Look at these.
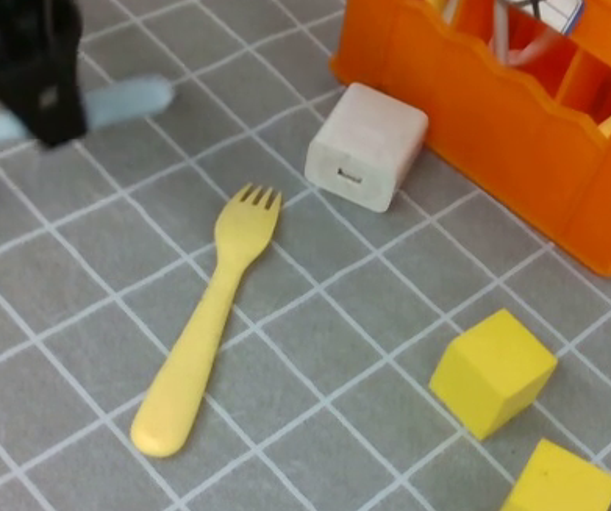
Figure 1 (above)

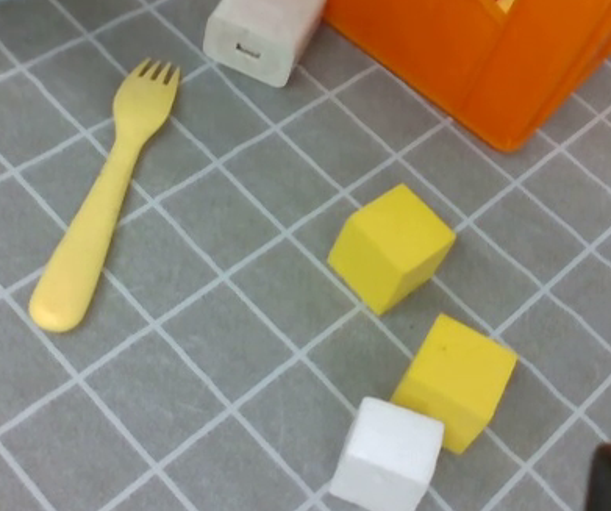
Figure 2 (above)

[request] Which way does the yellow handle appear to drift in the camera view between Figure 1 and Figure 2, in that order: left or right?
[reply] left
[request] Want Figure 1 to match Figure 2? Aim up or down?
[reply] down
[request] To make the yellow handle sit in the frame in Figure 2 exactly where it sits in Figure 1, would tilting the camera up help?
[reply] yes
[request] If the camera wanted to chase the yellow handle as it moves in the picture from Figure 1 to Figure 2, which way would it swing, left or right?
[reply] left
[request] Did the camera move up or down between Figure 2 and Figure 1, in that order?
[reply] up
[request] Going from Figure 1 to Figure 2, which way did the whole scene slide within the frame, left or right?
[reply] left
